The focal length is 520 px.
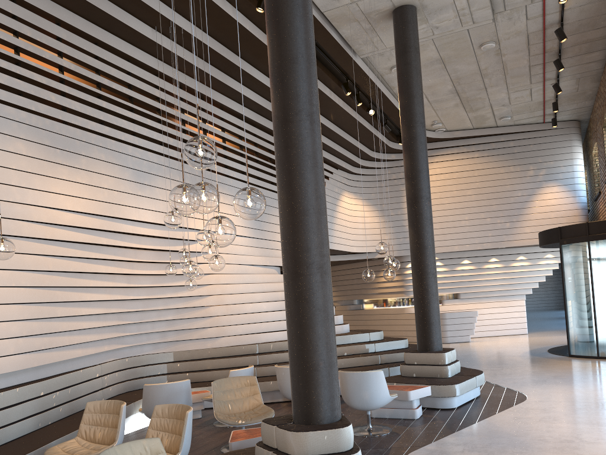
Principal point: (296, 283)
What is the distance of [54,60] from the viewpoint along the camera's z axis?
628 centimetres

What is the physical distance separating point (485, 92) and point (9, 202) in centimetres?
1067

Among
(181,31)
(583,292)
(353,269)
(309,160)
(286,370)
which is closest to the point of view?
(309,160)

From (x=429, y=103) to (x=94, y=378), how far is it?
9954 millimetres

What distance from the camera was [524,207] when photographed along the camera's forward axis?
49.3ft

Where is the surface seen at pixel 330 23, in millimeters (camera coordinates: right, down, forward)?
(553, -4279, 8595)

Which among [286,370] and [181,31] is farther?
[181,31]

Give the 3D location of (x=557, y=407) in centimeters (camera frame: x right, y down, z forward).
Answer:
(339, 160, 678)

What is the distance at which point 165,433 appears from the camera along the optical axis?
4734mm

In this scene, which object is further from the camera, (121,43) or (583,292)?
(583,292)

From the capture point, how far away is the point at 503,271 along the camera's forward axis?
16181 millimetres

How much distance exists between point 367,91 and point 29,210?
7760mm

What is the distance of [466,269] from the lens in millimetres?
16102

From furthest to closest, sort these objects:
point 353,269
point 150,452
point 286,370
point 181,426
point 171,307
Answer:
point 353,269, point 171,307, point 286,370, point 181,426, point 150,452

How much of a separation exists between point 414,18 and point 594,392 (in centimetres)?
618

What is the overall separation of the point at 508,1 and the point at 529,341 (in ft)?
30.2

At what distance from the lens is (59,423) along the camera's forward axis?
6.15 meters

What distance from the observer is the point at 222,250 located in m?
9.14

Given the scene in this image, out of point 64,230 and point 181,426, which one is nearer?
point 181,426

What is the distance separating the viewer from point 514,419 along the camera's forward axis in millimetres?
6340

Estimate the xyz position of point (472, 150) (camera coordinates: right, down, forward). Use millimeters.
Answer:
(5139, -3912, 15268)

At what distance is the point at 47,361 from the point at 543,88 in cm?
1196

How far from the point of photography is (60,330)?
20.7 feet
